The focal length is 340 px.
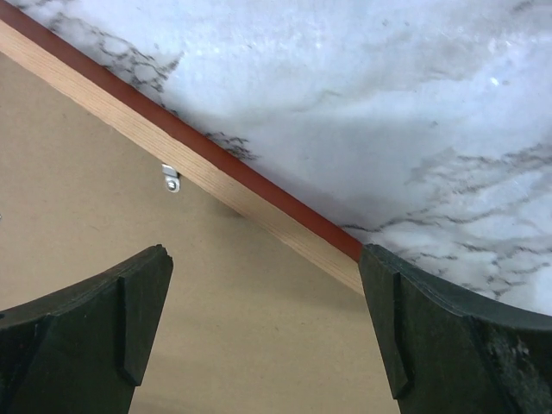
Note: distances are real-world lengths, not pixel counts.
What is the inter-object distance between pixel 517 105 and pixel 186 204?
157 mm

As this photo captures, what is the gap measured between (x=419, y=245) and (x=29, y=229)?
248 millimetres

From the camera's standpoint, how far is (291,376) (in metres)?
0.23

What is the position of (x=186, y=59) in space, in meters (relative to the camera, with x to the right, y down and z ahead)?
(-0.042, -0.068, 0.154)

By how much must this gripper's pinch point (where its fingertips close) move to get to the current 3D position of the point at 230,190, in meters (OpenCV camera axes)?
(-0.015, -0.028, 0.003)

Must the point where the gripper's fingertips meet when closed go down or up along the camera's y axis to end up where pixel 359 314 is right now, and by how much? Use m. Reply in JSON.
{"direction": "down", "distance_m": 0.040}

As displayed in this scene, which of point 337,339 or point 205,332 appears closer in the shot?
point 337,339

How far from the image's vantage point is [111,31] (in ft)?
0.51

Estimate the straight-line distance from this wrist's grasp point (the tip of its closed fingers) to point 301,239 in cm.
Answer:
1.9

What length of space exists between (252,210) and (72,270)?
0.528 ft

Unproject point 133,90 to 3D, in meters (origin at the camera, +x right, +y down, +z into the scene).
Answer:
(-0.069, -0.057, 0.161)

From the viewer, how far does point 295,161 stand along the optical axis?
16.2 centimetres

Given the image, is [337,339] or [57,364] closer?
[57,364]

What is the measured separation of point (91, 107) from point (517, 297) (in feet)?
0.70

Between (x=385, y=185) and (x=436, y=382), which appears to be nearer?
(x=436, y=382)

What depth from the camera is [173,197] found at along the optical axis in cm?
18.4

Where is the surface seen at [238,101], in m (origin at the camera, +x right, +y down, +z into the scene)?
(-0.018, -0.050, 0.156)

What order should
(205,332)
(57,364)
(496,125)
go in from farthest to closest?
(205,332) → (496,125) → (57,364)

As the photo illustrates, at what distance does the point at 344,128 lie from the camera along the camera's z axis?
150 millimetres

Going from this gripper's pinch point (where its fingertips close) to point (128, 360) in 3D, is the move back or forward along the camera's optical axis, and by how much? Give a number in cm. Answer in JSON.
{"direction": "back", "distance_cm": 4.2}

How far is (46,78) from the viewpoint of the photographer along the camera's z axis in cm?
13.6

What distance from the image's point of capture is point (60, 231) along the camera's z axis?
220 mm

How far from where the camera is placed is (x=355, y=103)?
0.14 m

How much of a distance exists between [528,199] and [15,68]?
0.26 meters

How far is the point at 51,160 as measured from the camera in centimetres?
19.6

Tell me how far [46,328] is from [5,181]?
195 mm

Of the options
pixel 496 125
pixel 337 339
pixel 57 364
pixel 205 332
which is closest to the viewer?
pixel 57 364
